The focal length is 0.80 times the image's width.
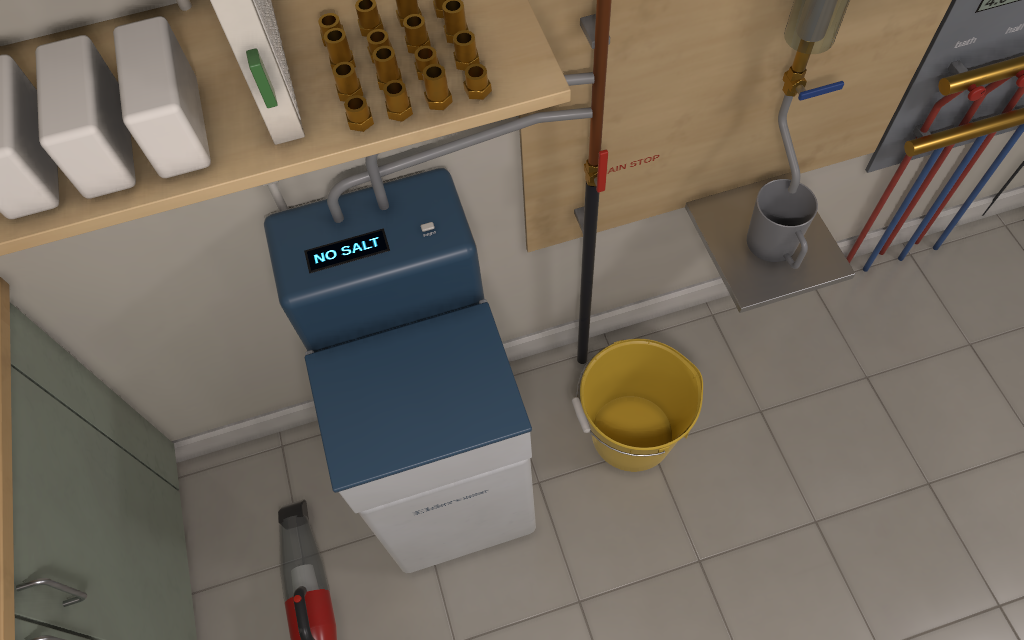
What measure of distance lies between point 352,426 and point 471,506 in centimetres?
39.6

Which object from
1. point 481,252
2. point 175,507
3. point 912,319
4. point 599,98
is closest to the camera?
point 599,98

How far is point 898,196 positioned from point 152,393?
6.236 ft

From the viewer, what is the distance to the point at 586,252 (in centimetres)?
176.0

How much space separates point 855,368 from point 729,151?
81.0cm

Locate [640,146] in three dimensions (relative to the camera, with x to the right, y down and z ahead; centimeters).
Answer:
(25.1, -33.9, 161.8)

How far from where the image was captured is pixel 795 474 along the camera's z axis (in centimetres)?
206.2

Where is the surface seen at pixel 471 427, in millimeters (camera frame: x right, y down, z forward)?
(-67, 179, 1377)

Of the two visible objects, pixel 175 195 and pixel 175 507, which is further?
pixel 175 507

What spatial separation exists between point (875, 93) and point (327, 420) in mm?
1277

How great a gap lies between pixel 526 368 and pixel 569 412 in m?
0.171

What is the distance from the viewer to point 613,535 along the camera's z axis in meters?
2.011

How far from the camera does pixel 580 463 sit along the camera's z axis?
210.2 cm

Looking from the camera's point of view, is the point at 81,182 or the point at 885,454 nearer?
the point at 81,182

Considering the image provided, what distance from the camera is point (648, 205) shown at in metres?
1.805

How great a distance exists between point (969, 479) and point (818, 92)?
3.723ft

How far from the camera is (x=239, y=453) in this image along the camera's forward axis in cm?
215.9

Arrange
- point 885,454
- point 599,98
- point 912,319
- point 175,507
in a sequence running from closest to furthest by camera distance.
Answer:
point 599,98
point 175,507
point 885,454
point 912,319

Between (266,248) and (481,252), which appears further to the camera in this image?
(481,252)

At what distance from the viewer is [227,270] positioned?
5.161 feet

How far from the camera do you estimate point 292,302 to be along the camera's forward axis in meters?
1.349

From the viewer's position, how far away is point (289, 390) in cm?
204.0

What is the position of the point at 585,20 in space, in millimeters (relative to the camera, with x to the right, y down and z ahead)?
(114, -466, 1287)
